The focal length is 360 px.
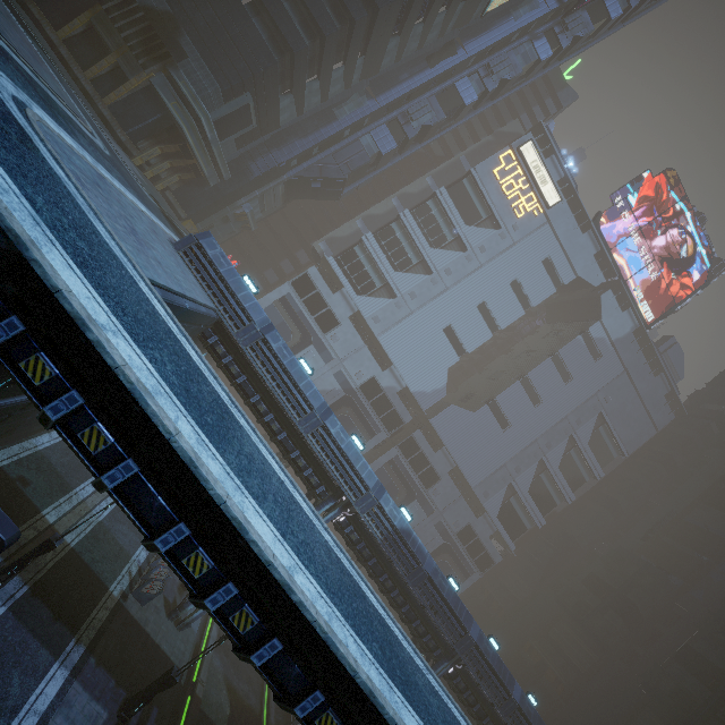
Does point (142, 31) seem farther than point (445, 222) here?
No

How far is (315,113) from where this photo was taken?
3722 cm

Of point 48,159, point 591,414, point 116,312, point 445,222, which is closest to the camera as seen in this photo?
point 116,312

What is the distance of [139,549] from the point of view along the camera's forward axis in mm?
21766

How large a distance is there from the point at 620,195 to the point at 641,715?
64.1 metres

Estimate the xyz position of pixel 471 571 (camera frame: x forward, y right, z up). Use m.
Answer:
(52.62, 15.87, -30.34)

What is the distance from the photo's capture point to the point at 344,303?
153 ft

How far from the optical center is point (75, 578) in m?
16.9

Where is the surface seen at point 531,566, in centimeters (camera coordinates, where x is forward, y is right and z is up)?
(5712, 2669, -3222)

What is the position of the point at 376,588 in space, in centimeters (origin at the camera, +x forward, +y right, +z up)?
(5209, 203, -3248)

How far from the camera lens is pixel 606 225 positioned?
176 feet

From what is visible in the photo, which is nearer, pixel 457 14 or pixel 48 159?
pixel 48 159

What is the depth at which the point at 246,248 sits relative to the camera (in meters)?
57.5

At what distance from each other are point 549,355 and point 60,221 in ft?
191

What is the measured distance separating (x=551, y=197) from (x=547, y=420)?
105 ft

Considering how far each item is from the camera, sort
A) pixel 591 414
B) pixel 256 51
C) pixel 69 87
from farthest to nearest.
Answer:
pixel 591 414
pixel 256 51
pixel 69 87

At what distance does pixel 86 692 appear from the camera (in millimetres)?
14344

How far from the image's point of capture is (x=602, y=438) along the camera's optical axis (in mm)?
56344

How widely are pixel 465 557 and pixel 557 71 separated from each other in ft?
280

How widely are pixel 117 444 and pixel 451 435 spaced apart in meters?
48.5

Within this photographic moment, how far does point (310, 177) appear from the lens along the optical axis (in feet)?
132

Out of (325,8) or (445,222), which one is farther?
(445,222)

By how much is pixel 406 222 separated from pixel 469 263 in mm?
10390
